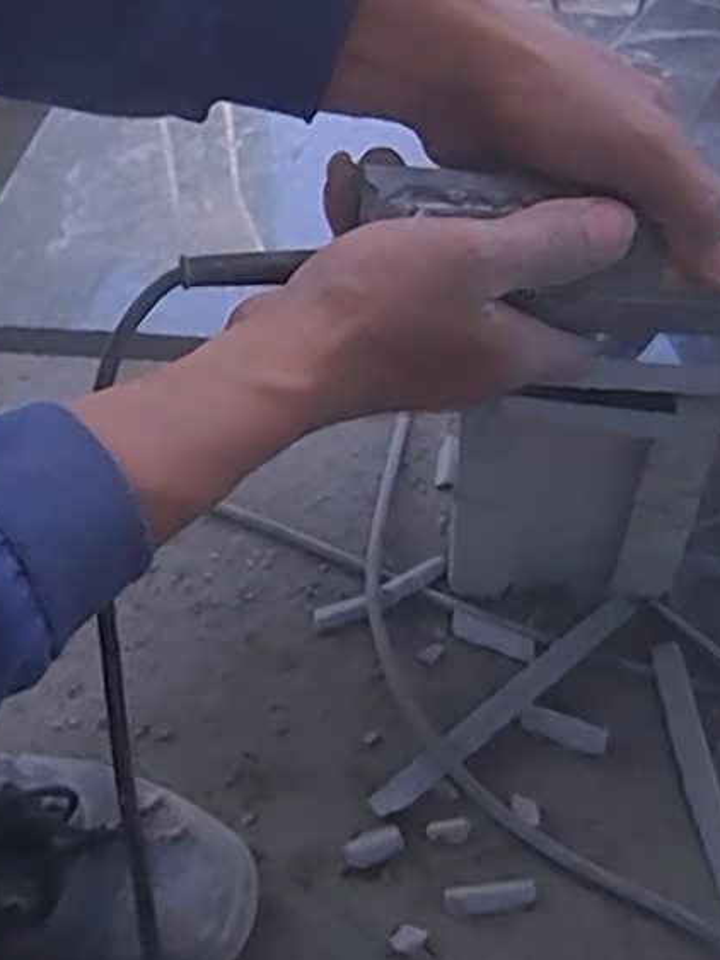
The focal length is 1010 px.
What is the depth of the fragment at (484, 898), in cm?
54.7
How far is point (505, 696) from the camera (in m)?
0.60
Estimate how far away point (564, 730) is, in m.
0.60
